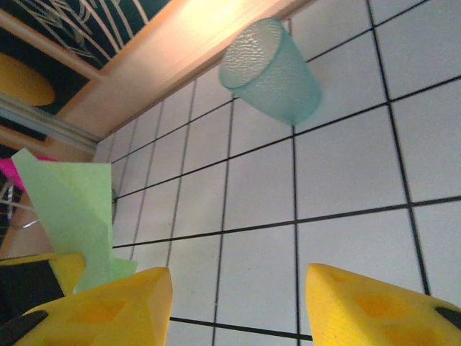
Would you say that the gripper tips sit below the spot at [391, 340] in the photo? No.
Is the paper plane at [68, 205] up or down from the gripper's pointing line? Down.
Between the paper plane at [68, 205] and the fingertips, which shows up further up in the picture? The paper plane at [68, 205].
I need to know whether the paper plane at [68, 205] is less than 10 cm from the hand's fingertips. No.
